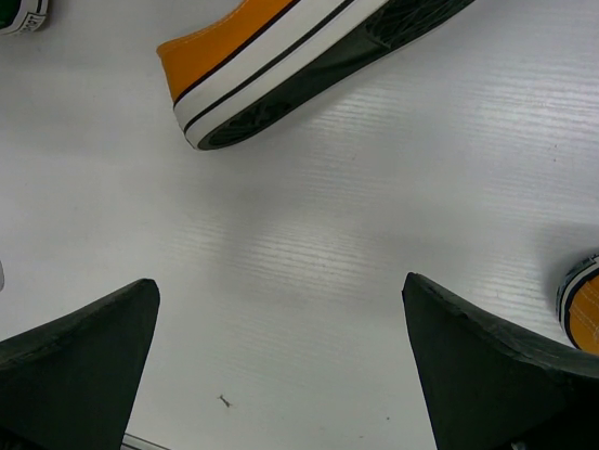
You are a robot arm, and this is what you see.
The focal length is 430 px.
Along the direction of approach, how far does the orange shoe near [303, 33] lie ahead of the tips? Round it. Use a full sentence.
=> Along the tool axis, the orange shoe near [303, 33] sits beyond the tool tip by 0.11 m.
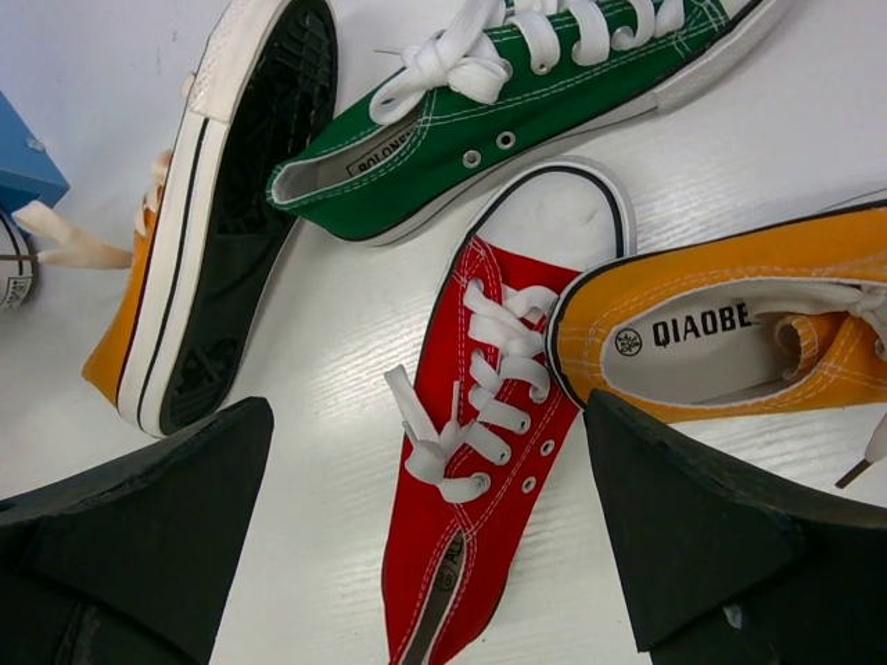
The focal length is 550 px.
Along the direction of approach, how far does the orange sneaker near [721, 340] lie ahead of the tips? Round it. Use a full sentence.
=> Along the tool axis, the orange sneaker near [721, 340] sits beyond the tool tip by 0.06 m.
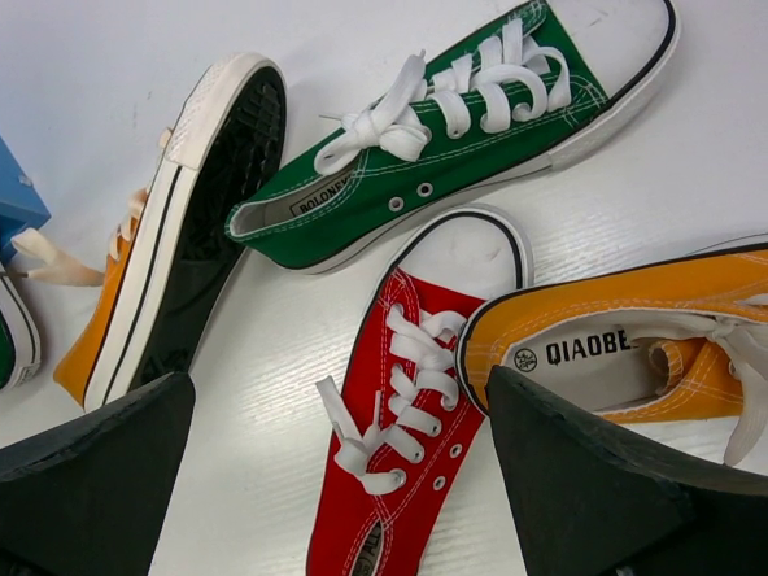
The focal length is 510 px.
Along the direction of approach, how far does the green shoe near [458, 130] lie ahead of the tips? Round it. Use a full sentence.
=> Along the tool axis, the green shoe near [458, 130] sits beyond the tool tip by 0.15 m.
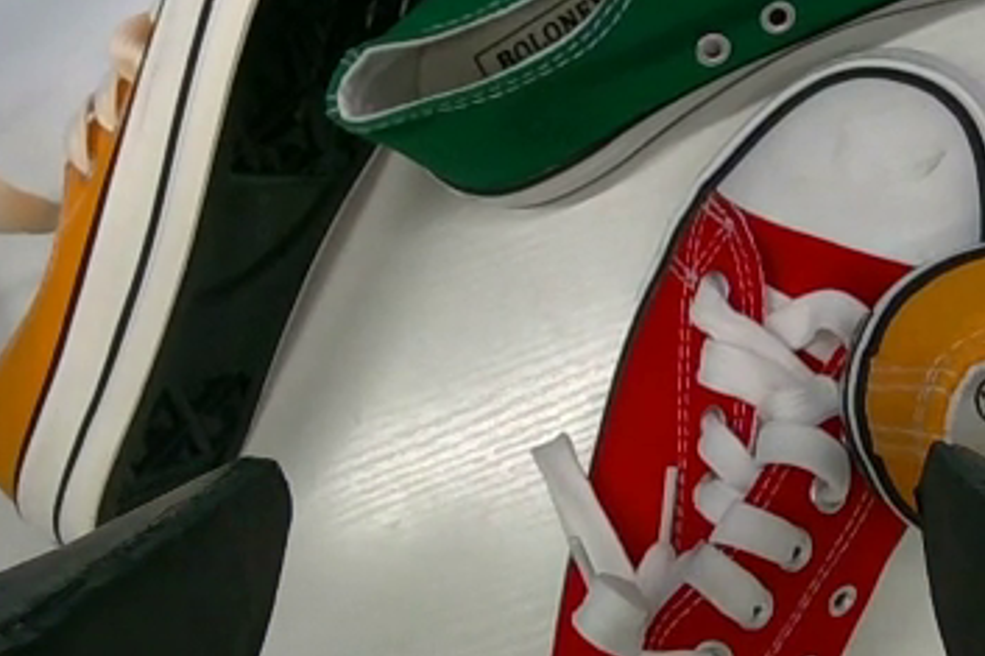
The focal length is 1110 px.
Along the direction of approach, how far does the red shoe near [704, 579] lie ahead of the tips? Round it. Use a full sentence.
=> Along the tool axis, the red shoe near [704, 579] sits beyond the tool tip by 0.03 m.
